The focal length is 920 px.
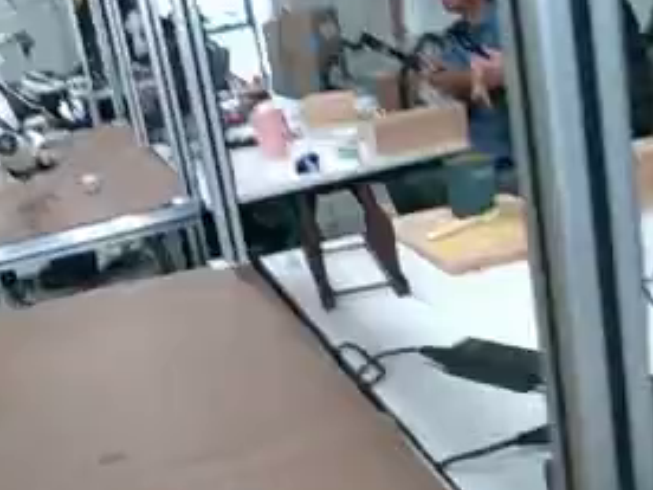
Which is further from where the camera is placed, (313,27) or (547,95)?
(313,27)

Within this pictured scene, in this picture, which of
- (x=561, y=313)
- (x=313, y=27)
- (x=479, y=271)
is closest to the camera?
(x=561, y=313)

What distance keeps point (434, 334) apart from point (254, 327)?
269 millimetres

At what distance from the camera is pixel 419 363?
1.103m

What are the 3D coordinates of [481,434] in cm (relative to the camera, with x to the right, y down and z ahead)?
(14.7, 18.5, 91.4)

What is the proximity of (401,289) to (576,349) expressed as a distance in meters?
0.887

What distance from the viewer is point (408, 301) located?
4.315 feet

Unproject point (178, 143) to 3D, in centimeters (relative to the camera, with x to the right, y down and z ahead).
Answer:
(-39.4, -26.9, 240.1)

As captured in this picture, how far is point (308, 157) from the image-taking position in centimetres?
250.2

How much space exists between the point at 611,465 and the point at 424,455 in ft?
1.428

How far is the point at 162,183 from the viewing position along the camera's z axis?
105.28 inches

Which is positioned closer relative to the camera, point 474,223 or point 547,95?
point 547,95

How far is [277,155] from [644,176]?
1.373m

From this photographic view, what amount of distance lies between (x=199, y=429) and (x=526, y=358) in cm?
36.1

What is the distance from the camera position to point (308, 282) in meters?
1.484

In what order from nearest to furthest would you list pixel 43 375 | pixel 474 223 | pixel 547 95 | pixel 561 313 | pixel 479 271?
pixel 547 95 < pixel 561 313 < pixel 43 375 < pixel 479 271 < pixel 474 223

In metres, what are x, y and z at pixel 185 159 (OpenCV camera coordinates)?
(-0.377, -0.226, 2.413)

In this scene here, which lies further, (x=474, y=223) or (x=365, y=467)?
(x=474, y=223)

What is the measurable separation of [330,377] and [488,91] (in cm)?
170.4

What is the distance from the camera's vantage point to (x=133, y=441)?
999mm

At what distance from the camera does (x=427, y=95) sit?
2.788 m

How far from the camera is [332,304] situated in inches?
53.20

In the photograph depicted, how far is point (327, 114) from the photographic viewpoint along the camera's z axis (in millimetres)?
2924
